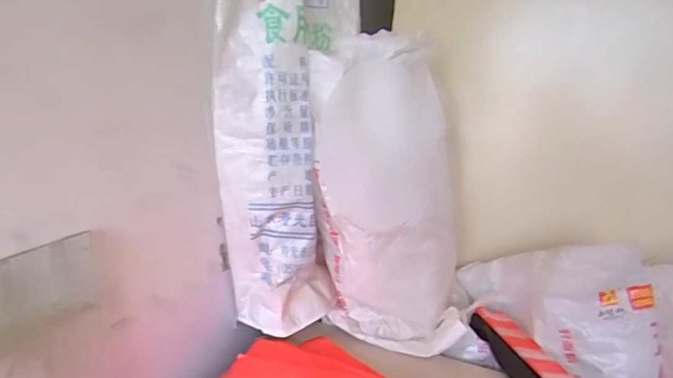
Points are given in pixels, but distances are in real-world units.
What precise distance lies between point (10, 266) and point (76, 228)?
0.355 ft

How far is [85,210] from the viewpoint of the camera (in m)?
0.67

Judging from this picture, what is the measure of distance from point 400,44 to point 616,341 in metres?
0.77

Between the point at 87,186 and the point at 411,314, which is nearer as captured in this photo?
the point at 87,186

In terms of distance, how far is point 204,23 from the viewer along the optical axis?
2.586ft

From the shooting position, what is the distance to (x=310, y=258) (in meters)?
1.02

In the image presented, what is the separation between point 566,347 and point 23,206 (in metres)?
1.01

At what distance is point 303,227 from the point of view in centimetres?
97.8

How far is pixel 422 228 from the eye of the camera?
1023 millimetres

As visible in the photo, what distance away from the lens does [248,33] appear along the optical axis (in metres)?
0.85

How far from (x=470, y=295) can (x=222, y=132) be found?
0.78 m

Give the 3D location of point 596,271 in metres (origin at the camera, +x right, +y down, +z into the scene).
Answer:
(0.543, 0.171, 1.011)

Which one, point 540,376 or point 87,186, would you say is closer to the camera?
point 87,186

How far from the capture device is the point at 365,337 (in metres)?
1.10

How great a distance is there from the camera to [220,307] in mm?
1023

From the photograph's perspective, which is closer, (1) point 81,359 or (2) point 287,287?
(1) point 81,359

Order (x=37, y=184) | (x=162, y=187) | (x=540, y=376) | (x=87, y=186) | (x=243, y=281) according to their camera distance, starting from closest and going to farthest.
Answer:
(x=37, y=184) < (x=87, y=186) < (x=162, y=187) < (x=540, y=376) < (x=243, y=281)

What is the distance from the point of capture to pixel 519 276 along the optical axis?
1.11m

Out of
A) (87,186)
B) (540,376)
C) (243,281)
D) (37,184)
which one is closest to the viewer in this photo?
(37,184)

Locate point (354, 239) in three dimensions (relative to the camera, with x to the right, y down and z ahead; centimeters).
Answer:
(3.7, 10.3, 98.9)

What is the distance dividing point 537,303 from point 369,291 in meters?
0.37

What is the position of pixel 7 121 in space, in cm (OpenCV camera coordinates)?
(-38.0, -7.8, 56.0)

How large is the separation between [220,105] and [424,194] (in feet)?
1.47
